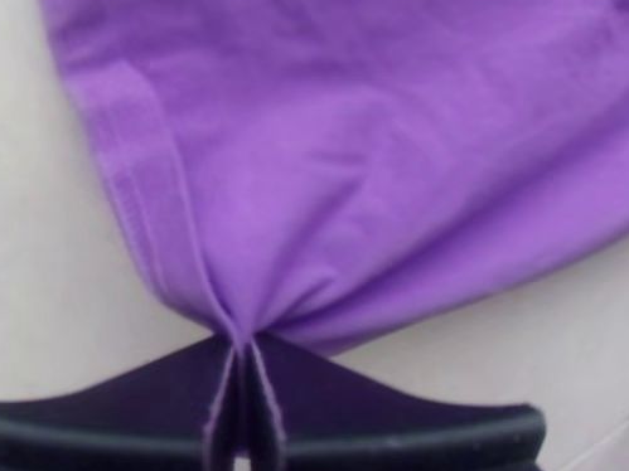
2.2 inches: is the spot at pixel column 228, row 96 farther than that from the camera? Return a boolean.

true

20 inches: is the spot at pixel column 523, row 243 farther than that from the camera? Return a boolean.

false

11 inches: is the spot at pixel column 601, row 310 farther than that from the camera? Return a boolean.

false

